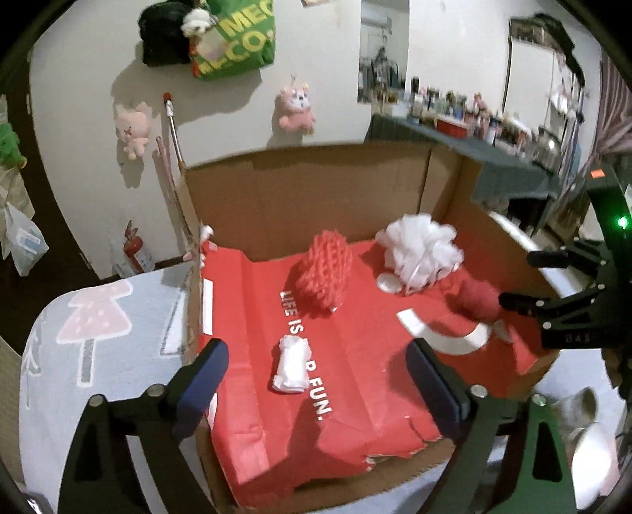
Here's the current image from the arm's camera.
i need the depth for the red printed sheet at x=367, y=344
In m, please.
The red printed sheet at x=367, y=344 is at a depth of 0.219 meters.
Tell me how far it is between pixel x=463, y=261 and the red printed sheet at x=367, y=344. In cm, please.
The distance from pixel x=463, y=261 to the red printed sheet at x=367, y=344 is 20.0 centimeters.
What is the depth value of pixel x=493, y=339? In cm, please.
The range from the camera to pixel x=493, y=339 is 21.4 centimeters.
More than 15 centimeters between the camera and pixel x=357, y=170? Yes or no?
Yes.
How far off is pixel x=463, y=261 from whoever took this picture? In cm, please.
The range from the camera to pixel x=463, y=261 is 30.0 centimeters.
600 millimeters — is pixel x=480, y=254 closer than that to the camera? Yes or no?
Yes.
